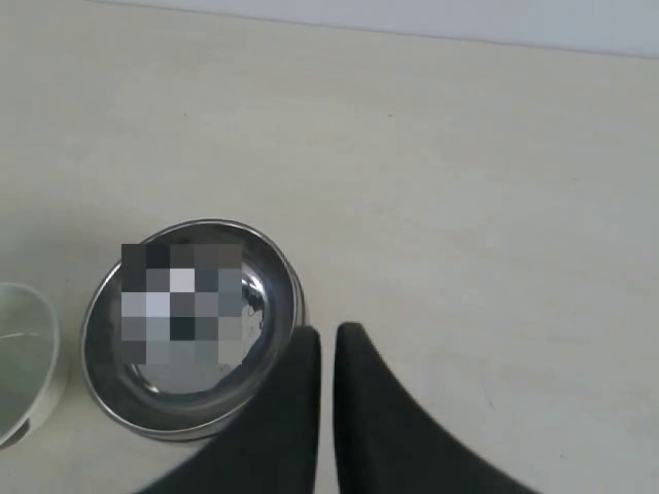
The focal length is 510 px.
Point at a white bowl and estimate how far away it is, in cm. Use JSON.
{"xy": [33, 360], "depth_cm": 40.6}
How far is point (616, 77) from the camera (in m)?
0.47
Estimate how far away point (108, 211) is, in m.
0.48
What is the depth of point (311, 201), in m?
0.45
